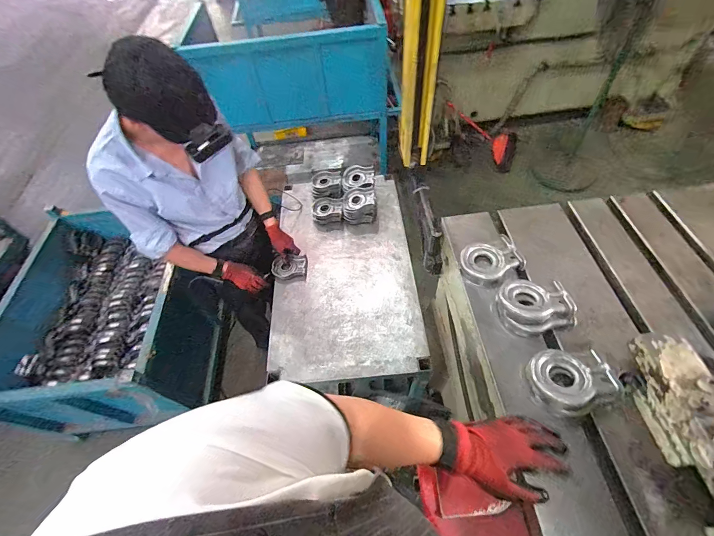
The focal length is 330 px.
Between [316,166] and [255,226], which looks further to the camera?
[316,166]

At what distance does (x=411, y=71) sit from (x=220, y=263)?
0.861 metres

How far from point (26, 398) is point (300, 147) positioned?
221.9 cm

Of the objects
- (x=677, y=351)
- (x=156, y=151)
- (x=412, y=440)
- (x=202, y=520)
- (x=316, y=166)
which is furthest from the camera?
(x=316, y=166)

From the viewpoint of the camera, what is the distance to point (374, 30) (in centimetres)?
161.1

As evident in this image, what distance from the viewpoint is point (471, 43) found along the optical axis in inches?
85.17

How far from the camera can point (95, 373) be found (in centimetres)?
130.0

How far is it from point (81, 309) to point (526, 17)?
9.794 ft

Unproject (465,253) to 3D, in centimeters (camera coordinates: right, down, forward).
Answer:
(24.0, -3.3, 73.1)

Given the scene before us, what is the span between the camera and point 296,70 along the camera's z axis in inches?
67.71

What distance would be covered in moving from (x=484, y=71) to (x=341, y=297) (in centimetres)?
219.2

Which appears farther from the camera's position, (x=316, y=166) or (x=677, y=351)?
(x=316, y=166)

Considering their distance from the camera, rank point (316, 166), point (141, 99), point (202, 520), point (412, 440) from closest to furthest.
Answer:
point (202, 520), point (412, 440), point (141, 99), point (316, 166)

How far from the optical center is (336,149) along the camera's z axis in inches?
104.31

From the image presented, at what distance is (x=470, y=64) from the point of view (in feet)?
7.773

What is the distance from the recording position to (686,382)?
1.610ft

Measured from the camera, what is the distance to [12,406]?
1252 millimetres

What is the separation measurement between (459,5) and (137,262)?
2287mm

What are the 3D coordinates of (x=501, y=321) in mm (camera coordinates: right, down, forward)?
(288, 107, 656)

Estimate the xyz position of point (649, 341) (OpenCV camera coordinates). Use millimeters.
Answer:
(469, 118, 527)

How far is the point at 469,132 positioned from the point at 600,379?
2.454 m

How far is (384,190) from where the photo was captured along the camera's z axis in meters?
1.467

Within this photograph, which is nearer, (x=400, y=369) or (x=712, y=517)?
(x=712, y=517)
